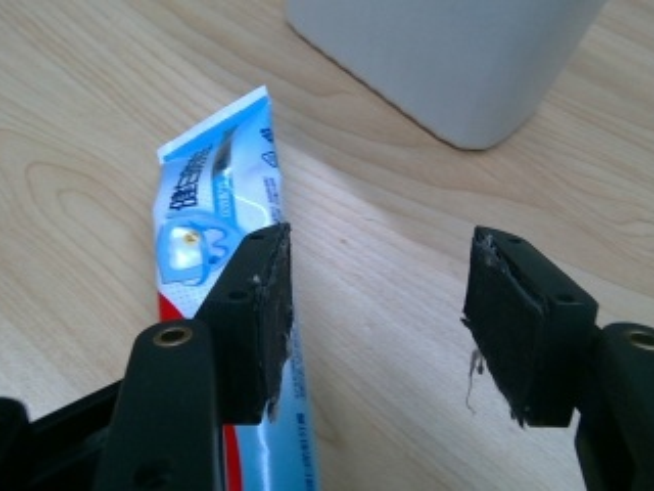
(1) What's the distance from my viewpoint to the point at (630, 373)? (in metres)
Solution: 0.059
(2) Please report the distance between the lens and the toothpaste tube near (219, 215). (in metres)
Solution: 0.157
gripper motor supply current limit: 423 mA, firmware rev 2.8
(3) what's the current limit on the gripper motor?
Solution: The gripper motor's current limit is 423 mA.
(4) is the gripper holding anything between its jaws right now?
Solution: No, there's nothing gripped between the jaws.
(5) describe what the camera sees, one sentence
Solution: A black two-finger gripper is open above a light wood-grain surface, with a blue, white and red tube by the left finger and part of a smooth grey object at the top.
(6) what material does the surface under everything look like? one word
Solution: Wood
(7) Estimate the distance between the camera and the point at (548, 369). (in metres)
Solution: 0.073
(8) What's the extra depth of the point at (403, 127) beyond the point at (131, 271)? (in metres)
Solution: 0.042
